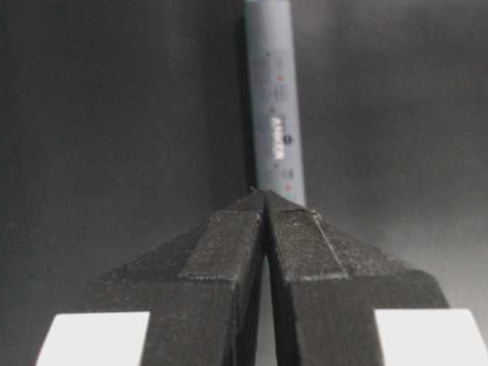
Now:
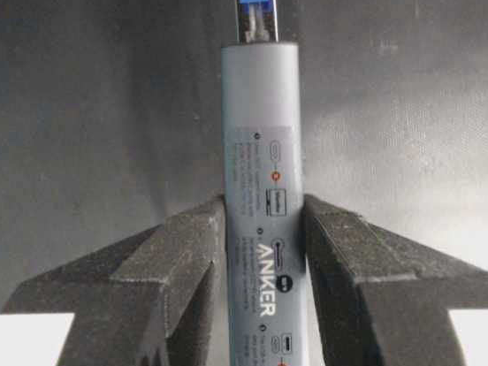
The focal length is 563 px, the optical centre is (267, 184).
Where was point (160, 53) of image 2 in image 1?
out of view
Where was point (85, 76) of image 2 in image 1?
out of view
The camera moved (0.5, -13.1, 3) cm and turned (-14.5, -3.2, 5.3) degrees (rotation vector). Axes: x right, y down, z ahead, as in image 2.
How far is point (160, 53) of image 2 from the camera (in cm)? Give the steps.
In image 1: out of view, so can't triangulate
Depth by eye ≈ 21.2 cm
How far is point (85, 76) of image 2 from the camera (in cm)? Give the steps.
In image 1: out of view, so can't triangulate
Depth by eye ≈ 21.4 cm
